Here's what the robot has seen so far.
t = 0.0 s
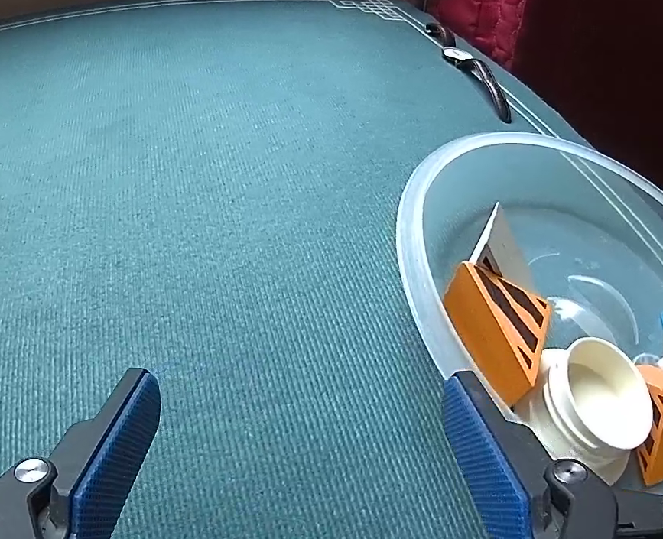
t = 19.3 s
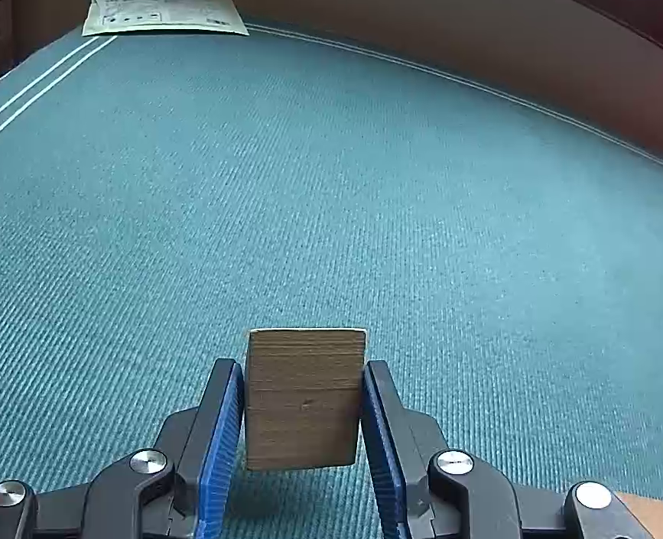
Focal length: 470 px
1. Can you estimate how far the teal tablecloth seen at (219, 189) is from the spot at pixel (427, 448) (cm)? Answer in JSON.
{"value_cm": 17.0}
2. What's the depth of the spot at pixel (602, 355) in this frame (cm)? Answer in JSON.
{"value_cm": 20.6}
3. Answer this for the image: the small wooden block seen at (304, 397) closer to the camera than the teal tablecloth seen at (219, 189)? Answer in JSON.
{"value": true}
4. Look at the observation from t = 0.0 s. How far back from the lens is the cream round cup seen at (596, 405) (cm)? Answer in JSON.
{"value_cm": 16.5}
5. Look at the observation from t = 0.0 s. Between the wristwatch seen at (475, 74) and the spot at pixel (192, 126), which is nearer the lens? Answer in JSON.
{"value": "spot at pixel (192, 126)"}
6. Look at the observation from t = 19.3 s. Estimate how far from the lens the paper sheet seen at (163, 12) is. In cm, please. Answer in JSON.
{"value_cm": 36.9}
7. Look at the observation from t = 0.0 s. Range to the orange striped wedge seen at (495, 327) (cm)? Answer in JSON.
{"value_cm": 16.7}
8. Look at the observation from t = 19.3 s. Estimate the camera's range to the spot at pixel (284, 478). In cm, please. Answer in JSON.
{"value_cm": 13.4}
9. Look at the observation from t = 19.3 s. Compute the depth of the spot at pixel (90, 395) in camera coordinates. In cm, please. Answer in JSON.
{"value_cm": 13.4}
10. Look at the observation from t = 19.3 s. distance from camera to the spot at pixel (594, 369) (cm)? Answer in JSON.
{"value_cm": 19.9}
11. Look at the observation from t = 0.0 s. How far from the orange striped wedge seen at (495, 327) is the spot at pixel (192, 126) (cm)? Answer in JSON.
{"value_cm": 20.8}
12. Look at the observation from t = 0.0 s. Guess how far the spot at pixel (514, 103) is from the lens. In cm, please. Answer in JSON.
{"value_cm": 37.0}
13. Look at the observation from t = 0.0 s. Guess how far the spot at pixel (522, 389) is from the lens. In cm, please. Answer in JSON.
{"value_cm": 15.4}
